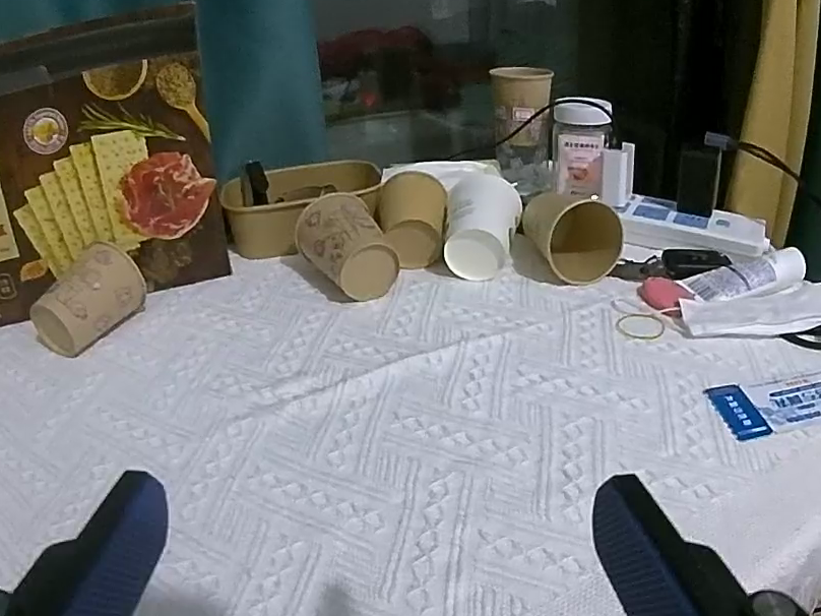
To focus on the brown cup seen at <573, 240> instead of the blue card seen at <779, 413>, should a photographer set the lens nearer or farther?

farther

Would shifting the brown cup seen at <573, 240> a little to the right in the picture bring it closer to the blue card seen at <779, 413> there?

yes

Which direction, right or left, in the image should the blue card seen at <779, 413> be carried to place it onto the brown cup seen at <573, 240>?

left

